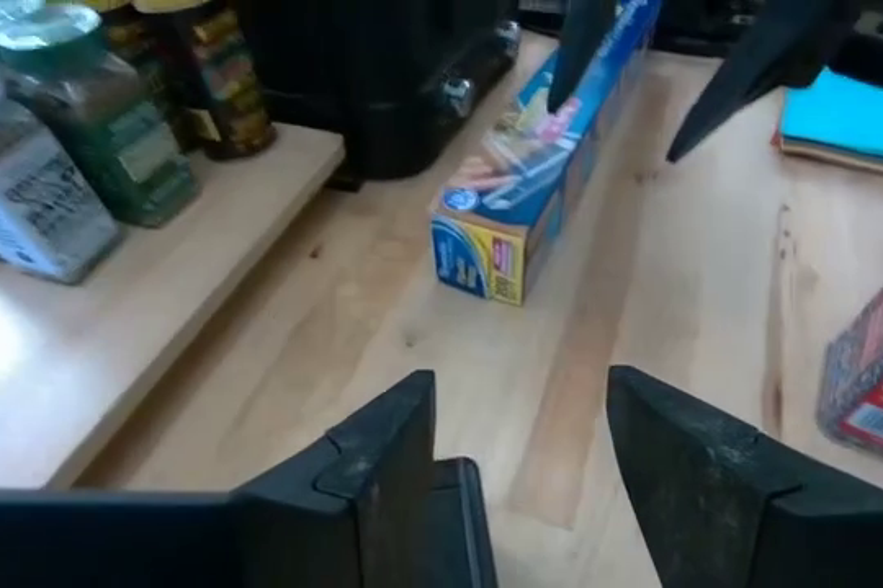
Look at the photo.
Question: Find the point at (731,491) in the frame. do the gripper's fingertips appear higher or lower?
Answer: In the frame, the gripper's fingertips appear higher than the point at (731,491).

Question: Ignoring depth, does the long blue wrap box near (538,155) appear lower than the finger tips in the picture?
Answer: No.

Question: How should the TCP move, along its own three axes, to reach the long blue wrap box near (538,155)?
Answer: Shift 31 millimetres right, 27 millimetres up and 232 millimetres forward.

